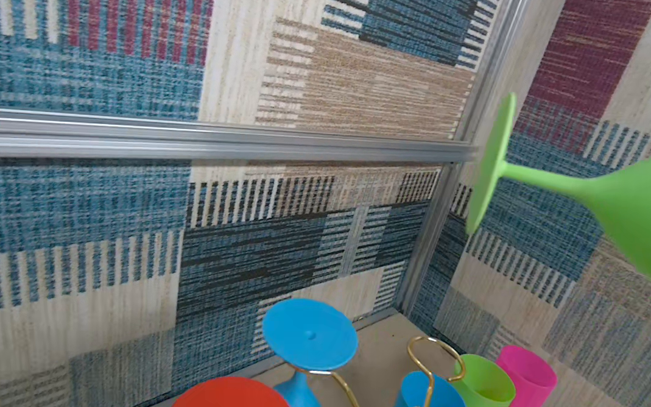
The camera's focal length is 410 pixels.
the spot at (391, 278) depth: 92.9 cm
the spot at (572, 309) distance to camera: 72.1 cm
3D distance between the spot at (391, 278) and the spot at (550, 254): 33.4 cm
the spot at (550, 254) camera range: 74.3 cm
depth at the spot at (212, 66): 45.8 cm
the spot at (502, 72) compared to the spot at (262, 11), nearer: the spot at (262, 11)
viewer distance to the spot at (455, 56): 73.3 cm
